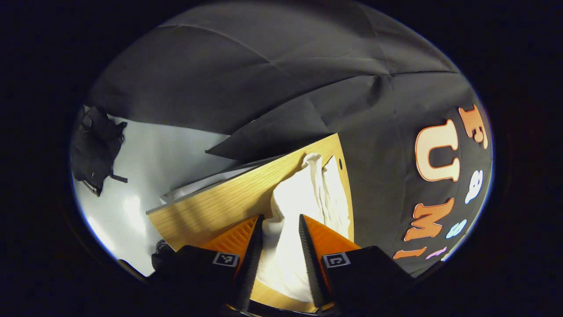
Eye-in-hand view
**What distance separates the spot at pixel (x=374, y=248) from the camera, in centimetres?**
Around 6.1 centimetres

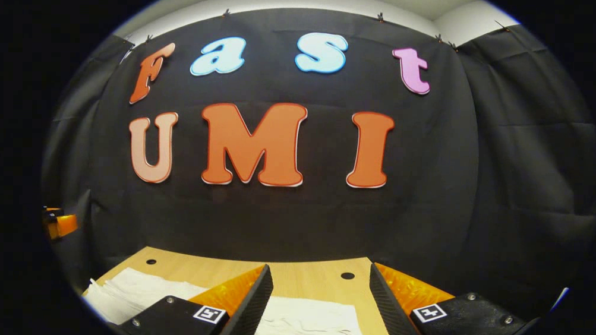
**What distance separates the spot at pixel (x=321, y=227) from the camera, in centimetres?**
Around 68.2 centimetres

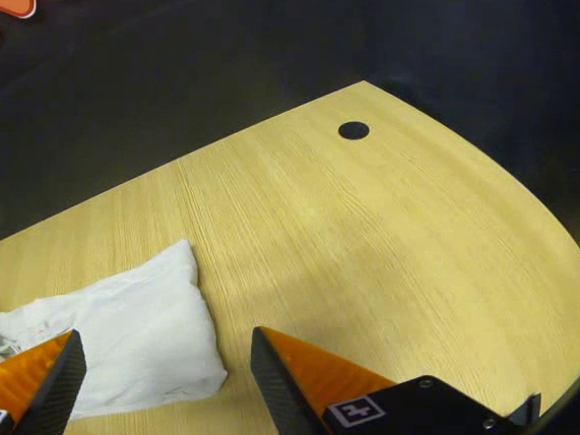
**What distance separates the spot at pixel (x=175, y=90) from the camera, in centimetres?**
Around 45.4 centimetres

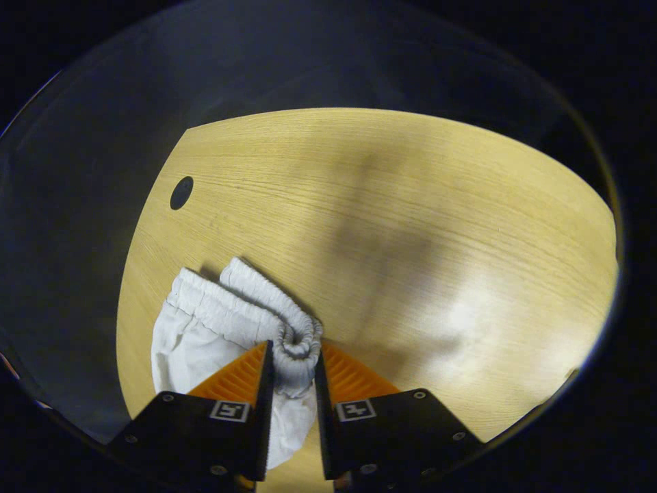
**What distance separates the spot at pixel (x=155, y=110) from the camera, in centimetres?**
Around 24.3 centimetres

